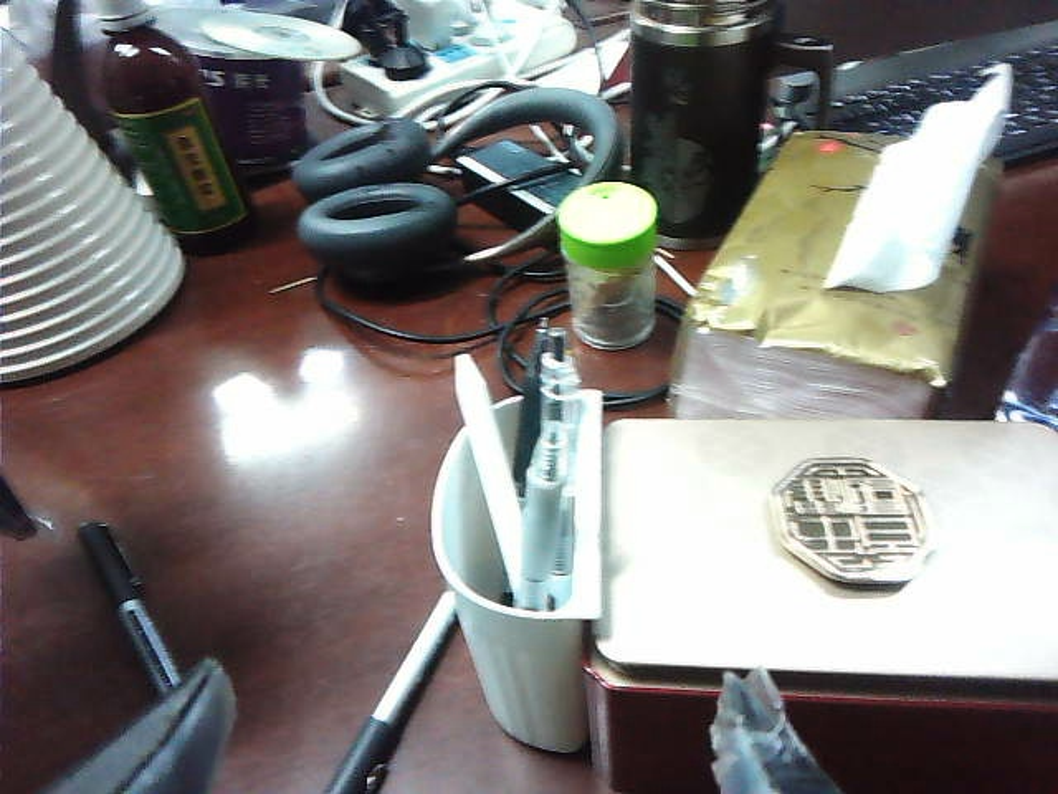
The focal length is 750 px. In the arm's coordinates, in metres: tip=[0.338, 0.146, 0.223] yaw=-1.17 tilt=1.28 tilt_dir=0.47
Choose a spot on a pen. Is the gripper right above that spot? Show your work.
Pen: pixel (123, 583)
Spot straight below the gripper: below the image
Gap right in the image: about -0.200 m
Gap up in the image: about 0.139 m
Image right, in the arm's axes = (cos(yaw), sin(yaw)) = (cos(-1.17), sin(-1.17)) = (0.390, -0.921)
Image up, in the arm's axes = (-sin(yaw), cos(yaw)) = (0.921, 0.390)
Move = gap right * image right + gap up * image up = -0.200 * (0.390, -0.921) + 0.139 * (0.921, 0.390) = (0.050, 0.238) m
Target = tip + move = (0.338, 0.146) + (0.050, 0.238) = (0.388, 0.384) m
Length of the move = sqrt(0.050^2 + 0.238^2) = 0.243 m
Lined up (within 0.02 m)? 0.243 >= 0.02, so no
